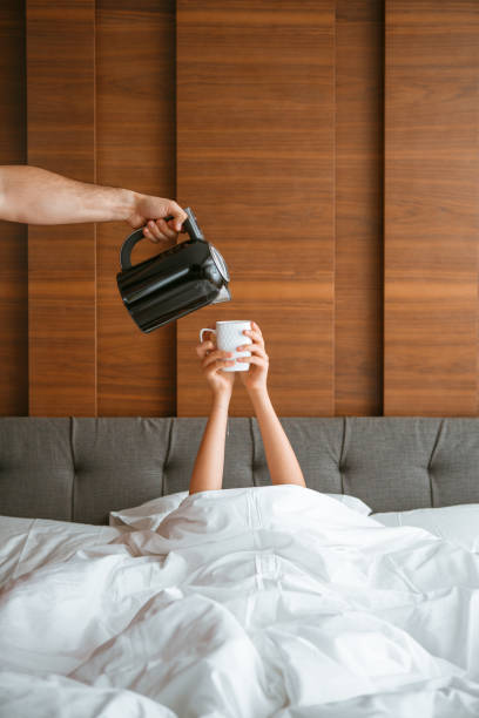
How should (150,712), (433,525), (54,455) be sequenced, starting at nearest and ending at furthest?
(150,712) → (433,525) → (54,455)

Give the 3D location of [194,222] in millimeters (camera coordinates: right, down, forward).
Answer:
(-96, -289, 1132)

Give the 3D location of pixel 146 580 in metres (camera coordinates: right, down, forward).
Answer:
(-0.17, 0.40, 0.96)

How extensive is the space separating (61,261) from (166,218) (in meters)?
0.78

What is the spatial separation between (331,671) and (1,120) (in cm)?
200

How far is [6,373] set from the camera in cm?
192

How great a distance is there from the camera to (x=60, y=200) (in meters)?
1.23

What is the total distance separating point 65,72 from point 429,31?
1235 mm

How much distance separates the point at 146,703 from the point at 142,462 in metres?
1.10

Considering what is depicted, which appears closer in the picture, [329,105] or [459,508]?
[459,508]

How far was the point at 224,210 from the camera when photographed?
182 cm

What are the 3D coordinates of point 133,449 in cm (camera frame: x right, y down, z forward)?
(-33, 28, 167)

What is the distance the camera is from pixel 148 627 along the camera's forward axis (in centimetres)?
72

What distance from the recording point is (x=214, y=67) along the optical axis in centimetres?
180

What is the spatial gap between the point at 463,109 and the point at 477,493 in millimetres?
1256

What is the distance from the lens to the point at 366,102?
72.9 inches

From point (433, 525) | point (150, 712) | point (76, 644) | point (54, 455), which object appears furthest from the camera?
point (54, 455)

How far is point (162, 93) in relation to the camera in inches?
73.2

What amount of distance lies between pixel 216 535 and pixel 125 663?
0.38 m

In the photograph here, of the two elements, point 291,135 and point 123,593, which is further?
point 291,135

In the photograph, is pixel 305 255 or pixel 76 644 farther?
pixel 305 255

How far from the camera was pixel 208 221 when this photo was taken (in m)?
1.82

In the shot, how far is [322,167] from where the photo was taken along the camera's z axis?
1815mm
